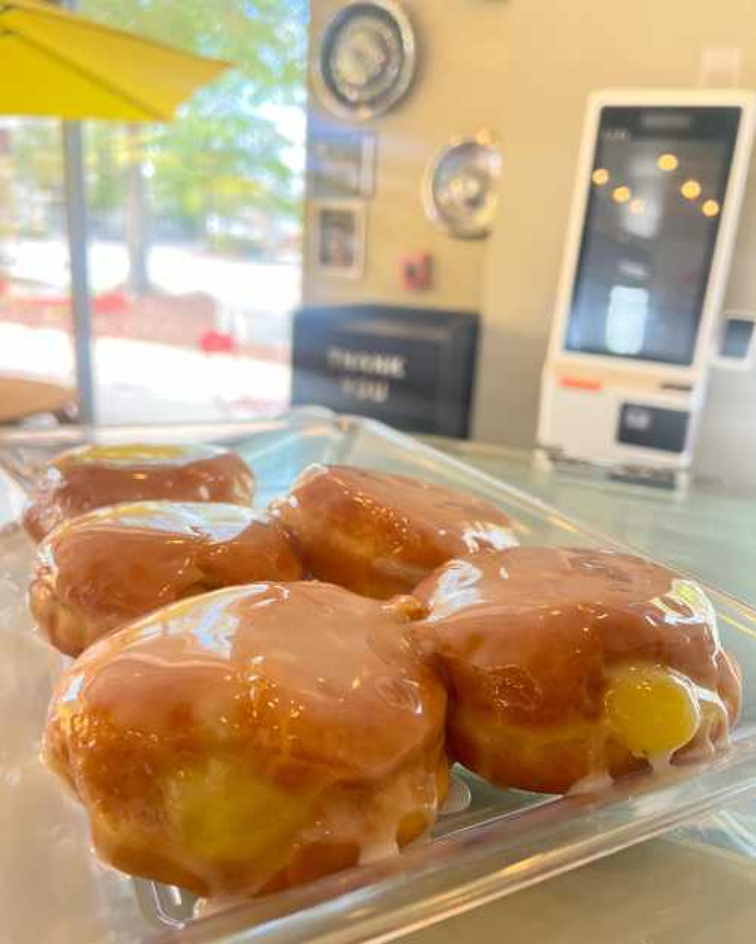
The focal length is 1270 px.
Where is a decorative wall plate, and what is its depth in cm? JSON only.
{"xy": [464, 186], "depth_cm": 428.2}
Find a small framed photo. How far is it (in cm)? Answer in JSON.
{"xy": [340, 237], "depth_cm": 457.9}
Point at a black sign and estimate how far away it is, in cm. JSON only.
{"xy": [387, 364], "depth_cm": 401.1}
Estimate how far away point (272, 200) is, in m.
5.103
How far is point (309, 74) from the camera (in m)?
4.484
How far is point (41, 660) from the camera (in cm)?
200.9
